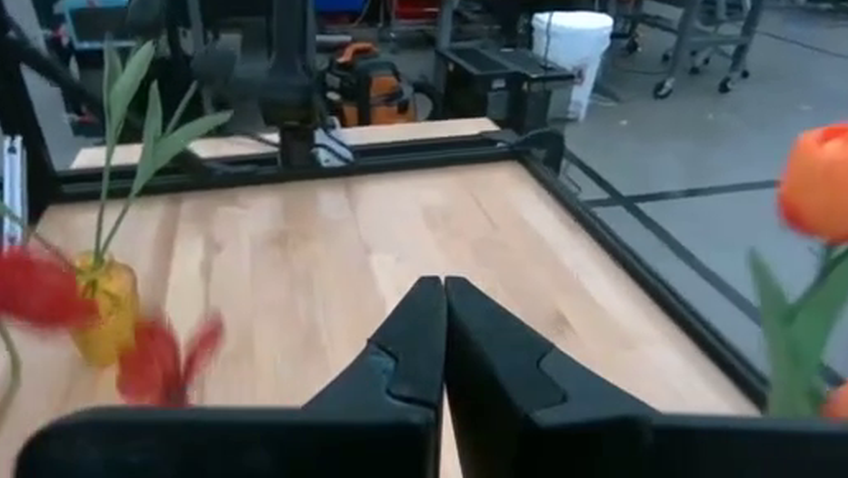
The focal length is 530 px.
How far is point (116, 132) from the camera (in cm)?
45.4
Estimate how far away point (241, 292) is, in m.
0.60
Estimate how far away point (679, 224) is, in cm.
228.2
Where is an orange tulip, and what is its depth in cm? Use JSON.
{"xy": [837, 180], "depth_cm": 19.6}
